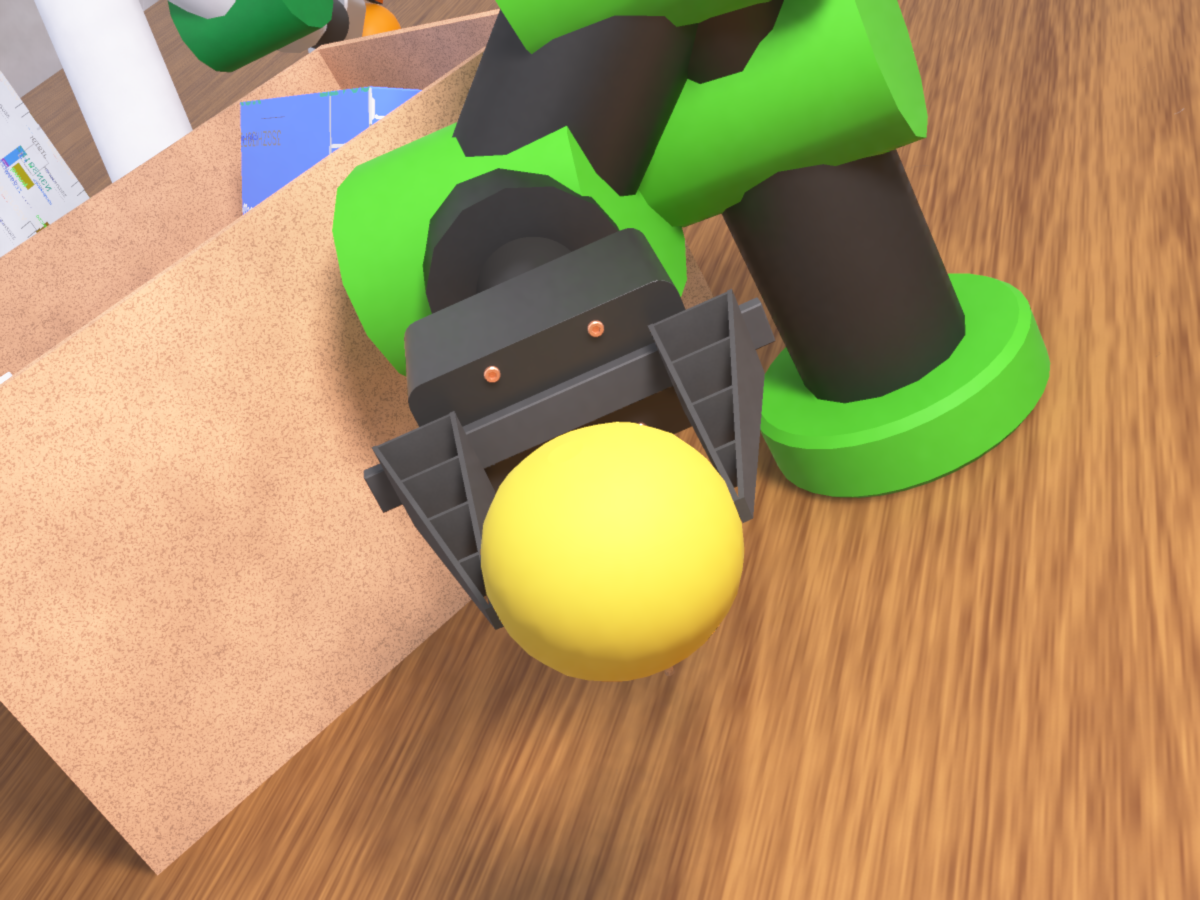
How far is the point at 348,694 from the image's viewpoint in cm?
70.1

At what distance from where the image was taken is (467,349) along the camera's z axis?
444 millimetres

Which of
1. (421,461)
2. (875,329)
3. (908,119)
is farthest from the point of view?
(875,329)

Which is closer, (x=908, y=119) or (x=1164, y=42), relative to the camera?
(x=908, y=119)

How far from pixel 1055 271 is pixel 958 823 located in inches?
13.74

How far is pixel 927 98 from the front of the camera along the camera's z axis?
99.5 cm

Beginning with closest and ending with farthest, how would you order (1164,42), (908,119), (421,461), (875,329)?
1. (421,461)
2. (908,119)
3. (875,329)
4. (1164,42)

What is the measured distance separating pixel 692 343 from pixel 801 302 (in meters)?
0.197

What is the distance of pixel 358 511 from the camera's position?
2.262 feet

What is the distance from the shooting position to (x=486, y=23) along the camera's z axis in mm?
765

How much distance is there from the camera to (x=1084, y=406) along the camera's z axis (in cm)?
62.0

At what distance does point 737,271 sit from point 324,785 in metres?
0.420

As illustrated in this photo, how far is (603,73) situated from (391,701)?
12.48 inches

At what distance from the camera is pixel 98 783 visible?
25.19 inches

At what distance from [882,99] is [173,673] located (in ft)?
1.286

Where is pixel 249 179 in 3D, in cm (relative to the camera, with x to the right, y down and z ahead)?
(-20.2, -15.6, 83.7)

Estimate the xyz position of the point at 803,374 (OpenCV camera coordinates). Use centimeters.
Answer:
(9.2, -3.4, 65.9)

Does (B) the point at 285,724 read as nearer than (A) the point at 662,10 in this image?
No

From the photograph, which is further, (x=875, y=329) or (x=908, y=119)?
(x=875, y=329)

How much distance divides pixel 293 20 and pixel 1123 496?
788mm

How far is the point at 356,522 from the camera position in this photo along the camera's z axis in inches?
27.16

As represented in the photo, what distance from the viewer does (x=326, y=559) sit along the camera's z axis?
68.4 cm

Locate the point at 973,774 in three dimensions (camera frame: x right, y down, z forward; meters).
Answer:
(0.124, 0.108, 0.482)
